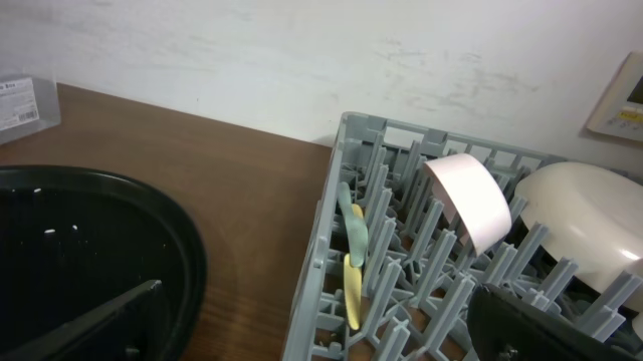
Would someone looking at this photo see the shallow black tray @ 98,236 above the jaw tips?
yes
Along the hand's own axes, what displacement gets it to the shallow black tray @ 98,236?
left by 22.5cm / down by 11.8cm / forward by 20.2cm
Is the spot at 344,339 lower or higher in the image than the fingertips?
lower
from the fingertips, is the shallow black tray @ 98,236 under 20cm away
no
